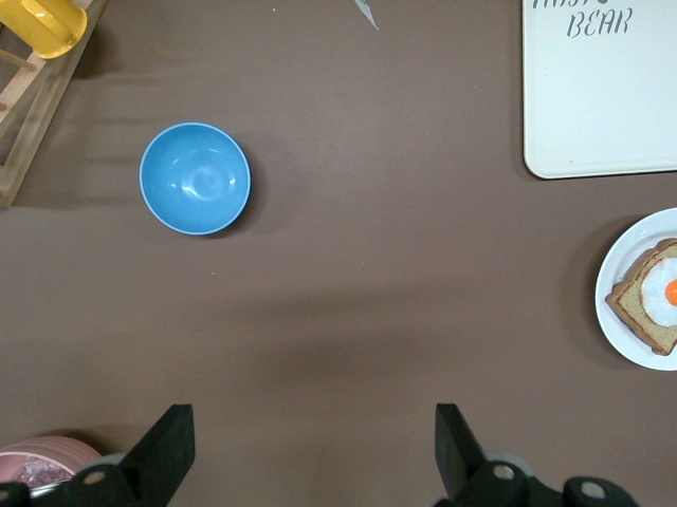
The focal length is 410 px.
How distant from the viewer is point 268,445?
1.934ft

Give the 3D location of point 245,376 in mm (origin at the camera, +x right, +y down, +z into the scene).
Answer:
(-135, 167, 576)

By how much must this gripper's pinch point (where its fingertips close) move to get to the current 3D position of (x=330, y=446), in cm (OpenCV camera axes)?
(-0.6, 21.0, 42.6)

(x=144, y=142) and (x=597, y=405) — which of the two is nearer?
(x=144, y=142)

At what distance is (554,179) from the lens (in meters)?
0.55

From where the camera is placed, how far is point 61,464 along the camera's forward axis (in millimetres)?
497

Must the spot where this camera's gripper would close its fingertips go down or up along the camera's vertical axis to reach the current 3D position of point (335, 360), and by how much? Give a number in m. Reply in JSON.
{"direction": "down", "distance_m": 0.082}

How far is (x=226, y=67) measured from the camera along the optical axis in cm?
52.5

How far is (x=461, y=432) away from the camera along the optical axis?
0.12 m

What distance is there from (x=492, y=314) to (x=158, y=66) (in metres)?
0.56

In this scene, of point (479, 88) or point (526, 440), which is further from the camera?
point (526, 440)

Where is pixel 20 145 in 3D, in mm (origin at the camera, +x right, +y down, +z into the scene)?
(-413, -145, 522)

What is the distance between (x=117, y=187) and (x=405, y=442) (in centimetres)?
53.4

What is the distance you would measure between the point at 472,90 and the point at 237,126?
310 millimetres

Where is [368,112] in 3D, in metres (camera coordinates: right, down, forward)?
(0.035, -0.190, 0.534)

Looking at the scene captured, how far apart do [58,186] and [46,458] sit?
34.6 centimetres

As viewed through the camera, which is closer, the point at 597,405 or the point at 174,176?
the point at 174,176

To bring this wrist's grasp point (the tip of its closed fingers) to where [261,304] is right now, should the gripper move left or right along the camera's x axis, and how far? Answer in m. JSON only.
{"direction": "left", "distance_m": 0.100}

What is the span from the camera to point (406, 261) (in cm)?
55.8

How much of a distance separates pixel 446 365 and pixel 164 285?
1.339 feet

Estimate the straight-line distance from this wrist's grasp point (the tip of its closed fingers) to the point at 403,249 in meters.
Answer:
0.41

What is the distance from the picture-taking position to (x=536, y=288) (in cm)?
56.5

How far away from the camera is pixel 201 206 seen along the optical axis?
1.754 ft

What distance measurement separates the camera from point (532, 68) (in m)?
0.53

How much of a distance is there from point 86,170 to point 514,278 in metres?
0.60
